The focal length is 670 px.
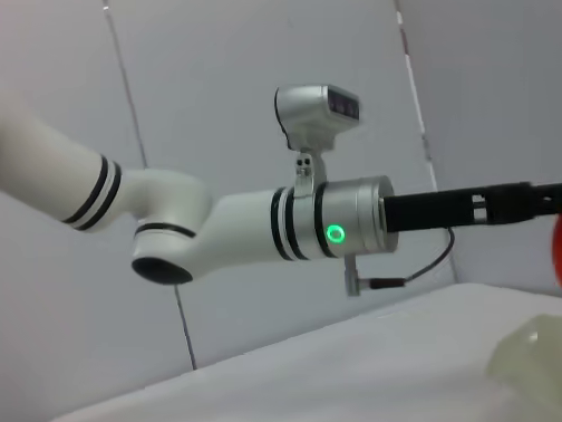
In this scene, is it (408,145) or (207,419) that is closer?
(207,419)

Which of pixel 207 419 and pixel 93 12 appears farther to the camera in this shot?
pixel 93 12

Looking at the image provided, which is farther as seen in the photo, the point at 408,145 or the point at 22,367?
the point at 408,145

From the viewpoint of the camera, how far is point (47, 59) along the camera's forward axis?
2.758ft

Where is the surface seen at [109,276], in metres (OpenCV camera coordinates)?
(-0.217, 0.083, 0.867)

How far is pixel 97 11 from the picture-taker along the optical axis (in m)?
0.857

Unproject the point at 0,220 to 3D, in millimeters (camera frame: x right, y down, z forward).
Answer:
(-337, 11, 827)

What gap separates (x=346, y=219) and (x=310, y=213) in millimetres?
29

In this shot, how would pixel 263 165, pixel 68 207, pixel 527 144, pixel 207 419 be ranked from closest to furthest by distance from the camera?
pixel 68 207
pixel 207 419
pixel 527 144
pixel 263 165

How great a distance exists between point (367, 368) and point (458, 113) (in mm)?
389

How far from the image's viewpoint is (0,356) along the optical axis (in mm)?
823

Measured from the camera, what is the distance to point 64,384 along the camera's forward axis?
33.25 inches

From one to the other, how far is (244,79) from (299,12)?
12.5 centimetres

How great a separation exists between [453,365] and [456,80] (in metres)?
0.407

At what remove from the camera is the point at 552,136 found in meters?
0.771

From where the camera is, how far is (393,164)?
99.3 cm

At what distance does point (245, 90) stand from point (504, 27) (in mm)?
341

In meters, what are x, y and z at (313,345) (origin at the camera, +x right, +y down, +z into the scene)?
(0.042, 0.172, 0.869)

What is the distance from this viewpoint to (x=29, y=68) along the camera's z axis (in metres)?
0.835

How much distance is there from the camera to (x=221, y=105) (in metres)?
0.909

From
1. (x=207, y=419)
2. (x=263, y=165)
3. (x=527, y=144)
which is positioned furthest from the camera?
(x=263, y=165)

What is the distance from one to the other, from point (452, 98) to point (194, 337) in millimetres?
477

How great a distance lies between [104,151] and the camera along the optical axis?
34.01 inches
